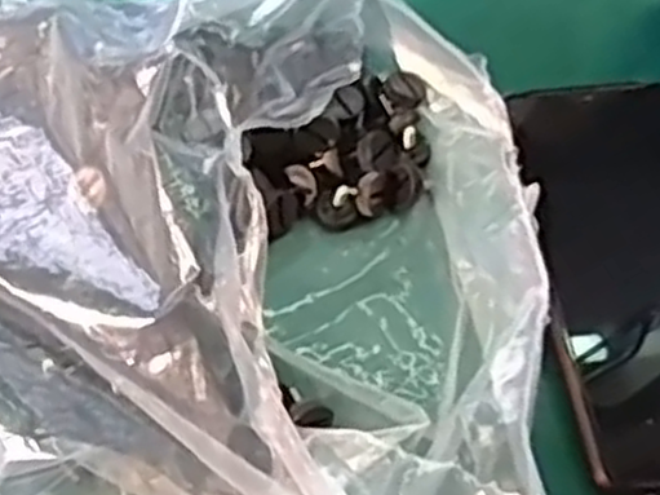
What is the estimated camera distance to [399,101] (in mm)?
413

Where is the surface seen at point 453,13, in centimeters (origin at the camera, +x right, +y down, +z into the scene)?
(5.2, -10.5, 48.9)

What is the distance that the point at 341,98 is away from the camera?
1.302 feet

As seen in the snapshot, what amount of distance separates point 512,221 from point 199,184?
5.68 inches

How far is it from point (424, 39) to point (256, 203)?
0.129 m

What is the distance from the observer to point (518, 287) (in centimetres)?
38.0

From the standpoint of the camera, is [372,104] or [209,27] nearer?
[209,27]

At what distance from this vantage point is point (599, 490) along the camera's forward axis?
35.9cm

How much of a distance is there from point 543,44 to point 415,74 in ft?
0.265

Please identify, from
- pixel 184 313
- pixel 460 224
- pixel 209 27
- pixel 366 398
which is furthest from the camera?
pixel 460 224

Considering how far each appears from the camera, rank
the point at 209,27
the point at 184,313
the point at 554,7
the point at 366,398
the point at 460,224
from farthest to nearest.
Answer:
1. the point at 554,7
2. the point at 460,224
3. the point at 366,398
4. the point at 209,27
5. the point at 184,313

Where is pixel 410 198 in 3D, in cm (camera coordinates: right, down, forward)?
(2.8, -1.8, 39.9)

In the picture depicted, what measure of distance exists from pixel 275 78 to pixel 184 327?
3.71 inches

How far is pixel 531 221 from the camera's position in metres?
0.387

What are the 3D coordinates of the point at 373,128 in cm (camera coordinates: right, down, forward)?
(1.5, -4.6, 41.0)

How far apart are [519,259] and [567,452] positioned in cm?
7.1

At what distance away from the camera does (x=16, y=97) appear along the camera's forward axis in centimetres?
37.0

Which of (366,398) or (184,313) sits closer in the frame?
(184,313)

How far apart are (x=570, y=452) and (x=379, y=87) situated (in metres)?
0.156

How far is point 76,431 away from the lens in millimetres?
310

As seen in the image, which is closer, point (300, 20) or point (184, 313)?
point (184, 313)

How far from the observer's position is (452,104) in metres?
0.418

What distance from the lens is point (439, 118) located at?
1.368ft
